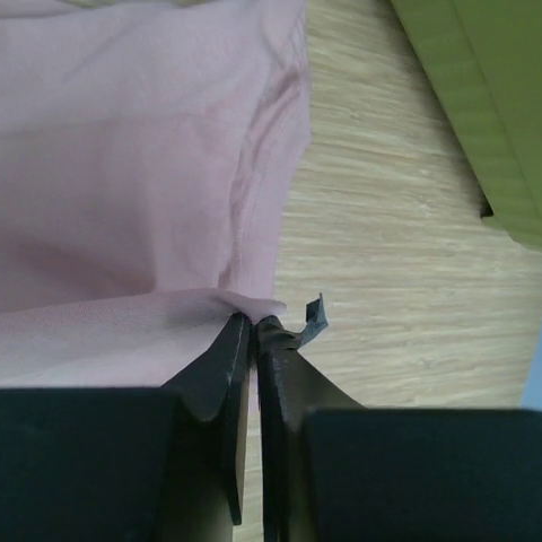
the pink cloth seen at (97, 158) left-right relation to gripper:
Left.
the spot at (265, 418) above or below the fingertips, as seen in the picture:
Below.
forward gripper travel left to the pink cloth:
9.6 cm.
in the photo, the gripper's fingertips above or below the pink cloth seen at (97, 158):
Below.
